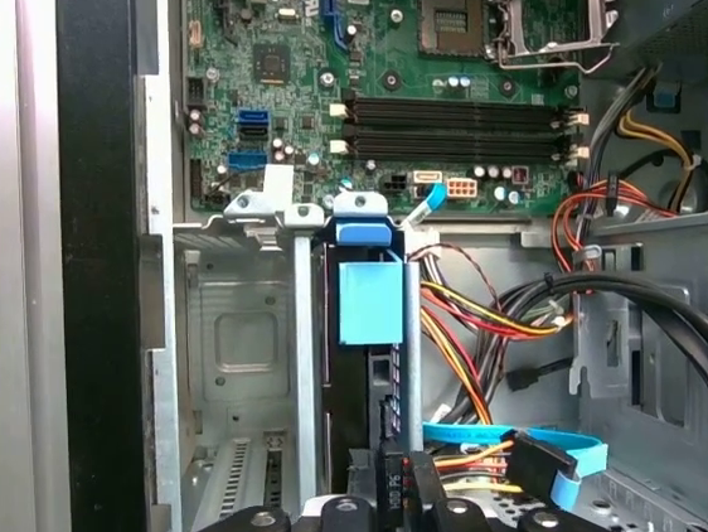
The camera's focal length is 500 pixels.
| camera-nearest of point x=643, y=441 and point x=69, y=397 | Point x=69, y=397. |
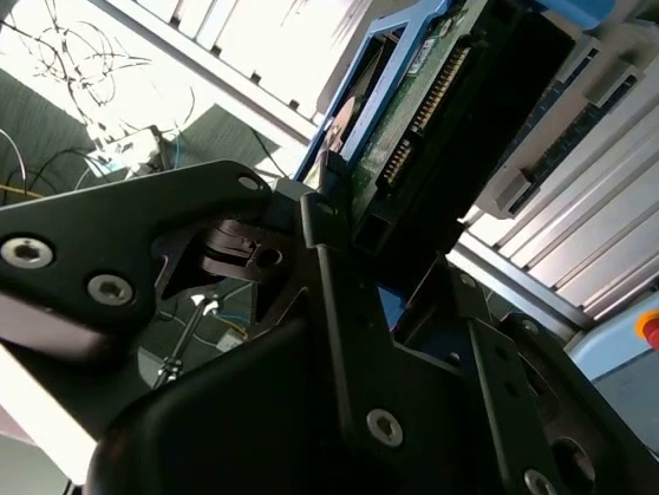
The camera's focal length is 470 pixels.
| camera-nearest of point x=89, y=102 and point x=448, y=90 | Point x=448, y=90. |
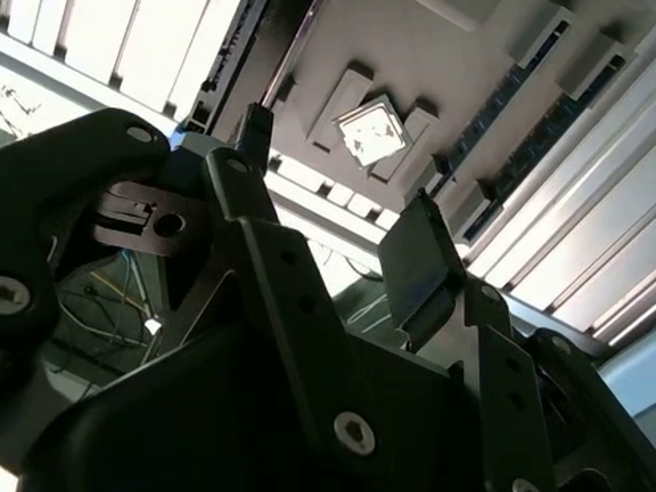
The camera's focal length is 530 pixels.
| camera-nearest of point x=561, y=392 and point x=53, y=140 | Point x=53, y=140. |
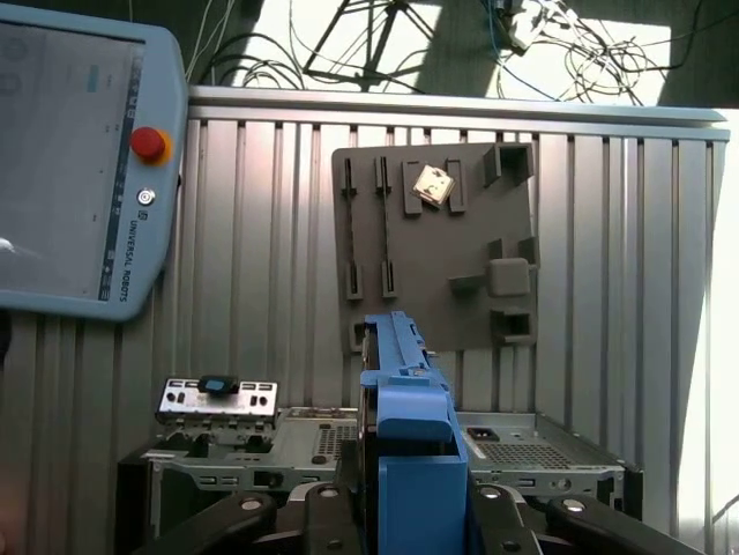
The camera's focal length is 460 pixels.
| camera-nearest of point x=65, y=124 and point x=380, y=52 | Point x=65, y=124. |
